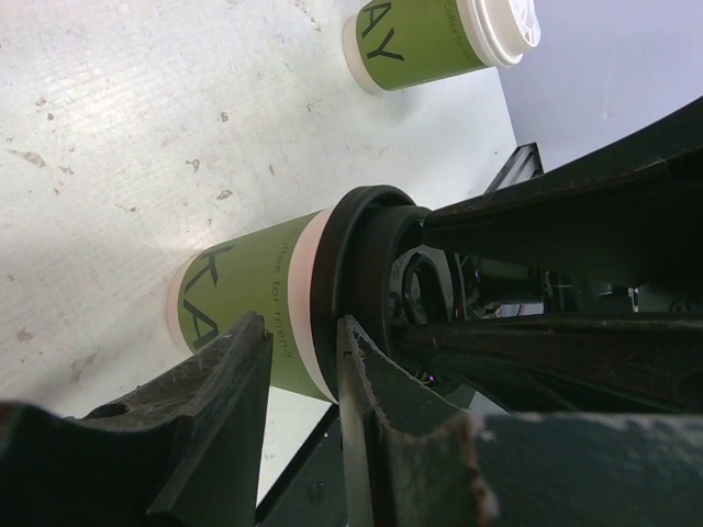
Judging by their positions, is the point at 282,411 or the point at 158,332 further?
the point at 282,411

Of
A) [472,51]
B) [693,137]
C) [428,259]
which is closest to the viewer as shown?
[693,137]

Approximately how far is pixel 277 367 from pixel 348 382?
0.09m

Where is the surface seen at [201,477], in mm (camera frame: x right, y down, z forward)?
(-22, 31, 66)

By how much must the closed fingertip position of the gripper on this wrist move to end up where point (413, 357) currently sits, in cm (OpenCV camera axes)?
(3.6, 1.1, 0.4)

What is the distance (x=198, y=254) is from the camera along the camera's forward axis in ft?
0.80

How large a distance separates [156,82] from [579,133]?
2.052 feet

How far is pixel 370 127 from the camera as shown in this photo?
385 mm

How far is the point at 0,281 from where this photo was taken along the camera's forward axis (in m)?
0.17

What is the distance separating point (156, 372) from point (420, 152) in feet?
1.04

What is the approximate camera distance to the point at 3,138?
0.571ft

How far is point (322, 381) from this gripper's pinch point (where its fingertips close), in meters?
0.03

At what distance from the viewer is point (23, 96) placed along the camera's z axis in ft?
0.59

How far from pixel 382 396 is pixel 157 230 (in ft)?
0.59

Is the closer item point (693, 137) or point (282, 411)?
point (693, 137)

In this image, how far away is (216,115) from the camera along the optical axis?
260mm

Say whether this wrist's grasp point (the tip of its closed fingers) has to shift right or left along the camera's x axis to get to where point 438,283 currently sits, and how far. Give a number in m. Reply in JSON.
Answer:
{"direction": "right", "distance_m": 0.049}

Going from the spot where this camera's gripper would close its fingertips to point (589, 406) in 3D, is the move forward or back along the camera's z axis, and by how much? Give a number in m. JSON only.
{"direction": "back", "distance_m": 0.021}

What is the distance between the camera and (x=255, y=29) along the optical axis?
0.29 metres

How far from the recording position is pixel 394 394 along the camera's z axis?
8.3 centimetres

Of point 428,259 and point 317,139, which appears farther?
point 317,139

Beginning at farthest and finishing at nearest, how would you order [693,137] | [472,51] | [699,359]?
[472,51] → [693,137] → [699,359]

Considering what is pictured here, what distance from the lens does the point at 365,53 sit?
0.35 metres

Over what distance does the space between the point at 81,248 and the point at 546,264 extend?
0.18 m

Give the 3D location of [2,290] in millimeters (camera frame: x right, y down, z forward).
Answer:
(-133, 10, 170)

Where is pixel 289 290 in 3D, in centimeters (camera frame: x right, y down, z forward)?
(-2.1, 0.9, 16.0)

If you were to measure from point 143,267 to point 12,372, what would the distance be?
0.228 ft
